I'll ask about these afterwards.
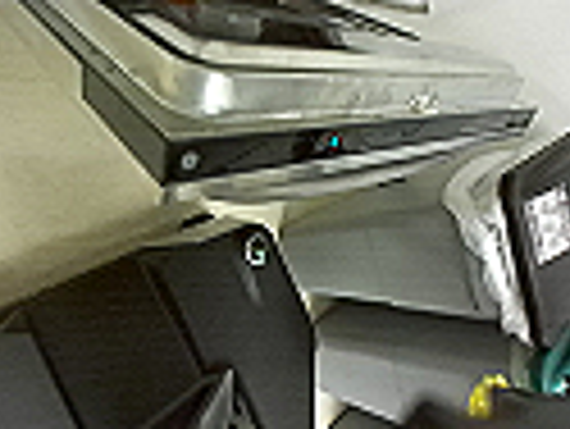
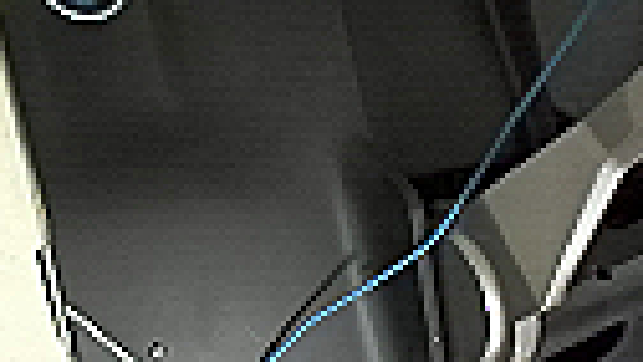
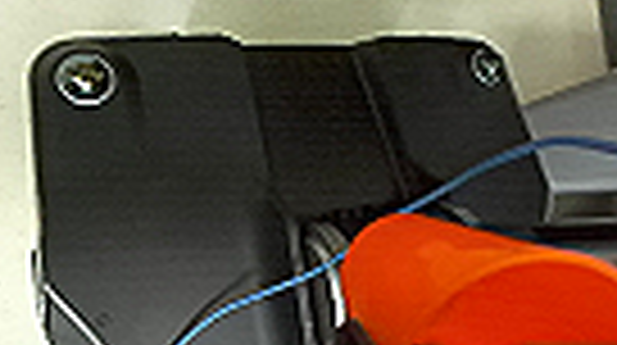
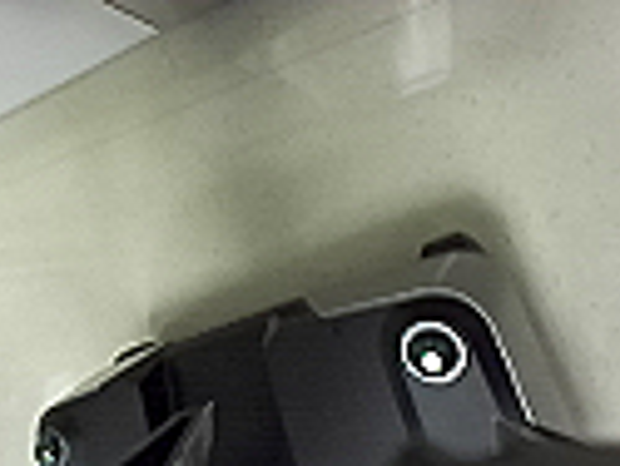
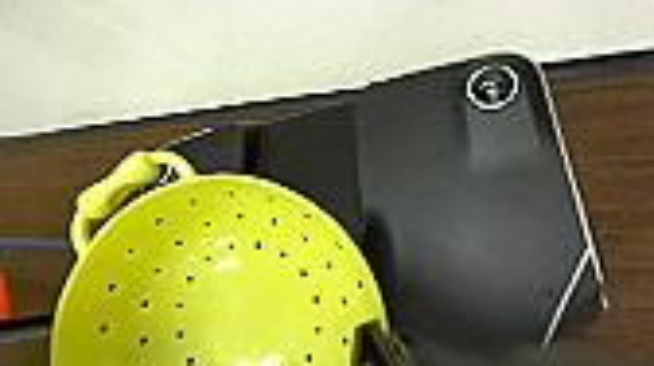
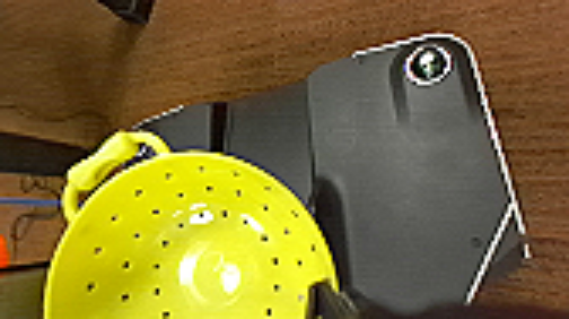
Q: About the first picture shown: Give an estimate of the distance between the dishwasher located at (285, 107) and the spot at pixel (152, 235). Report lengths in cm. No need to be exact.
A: 69 centimetres
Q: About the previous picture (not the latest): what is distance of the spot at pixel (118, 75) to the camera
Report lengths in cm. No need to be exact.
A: 116 centimetres
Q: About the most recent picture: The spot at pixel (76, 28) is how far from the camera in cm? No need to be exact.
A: 113 centimetres
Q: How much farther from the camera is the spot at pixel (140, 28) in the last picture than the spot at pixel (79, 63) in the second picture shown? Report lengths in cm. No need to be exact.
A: 74 centimetres
